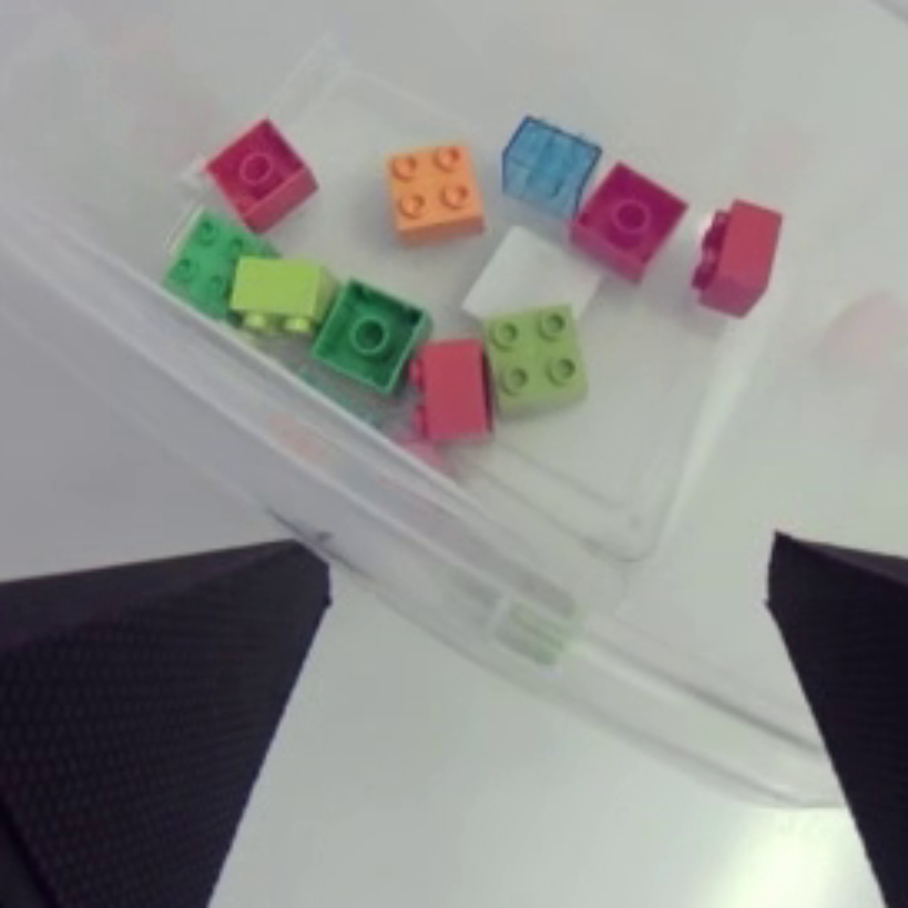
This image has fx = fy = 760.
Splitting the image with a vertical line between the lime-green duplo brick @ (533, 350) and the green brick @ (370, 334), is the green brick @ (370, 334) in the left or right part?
Left.
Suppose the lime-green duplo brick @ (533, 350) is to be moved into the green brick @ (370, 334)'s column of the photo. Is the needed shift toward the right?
No.
